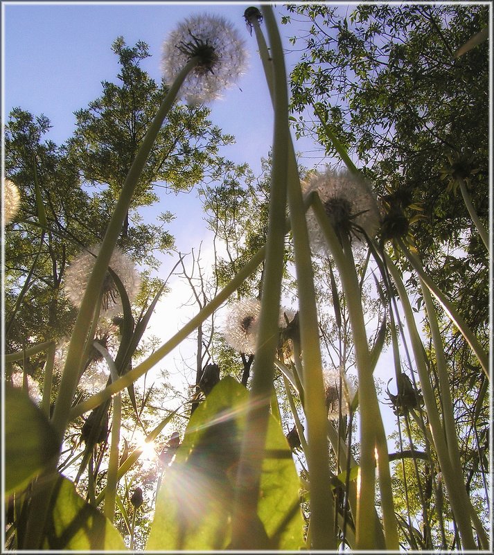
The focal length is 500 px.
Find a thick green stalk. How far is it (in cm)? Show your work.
Pixel: (265, 314)
Opposite edges: (244, 547), (269, 11)
Size in pixels = √((269 - 244)² + (547 - 11)²) = 537 px
Real size ≈ 17.6 cm
Distance from the camera = focal length × real size / size in pixels = 500 × 17.6 / 537 = 16.4 cm
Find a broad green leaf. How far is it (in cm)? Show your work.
Pixel: (215, 481)
Opposite edges: (204, 549), (245, 389)
Size in pixels = √((245 - 204)² + (549 - 389)²) = 165 px
Real size ≈ 5.8 cm
Distance from the camera = focal length × real size / size in pixels = 500 × 5.8 / 165 = 17.6 cm
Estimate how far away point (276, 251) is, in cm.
18.6
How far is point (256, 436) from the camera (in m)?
0.156
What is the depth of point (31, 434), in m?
0.169
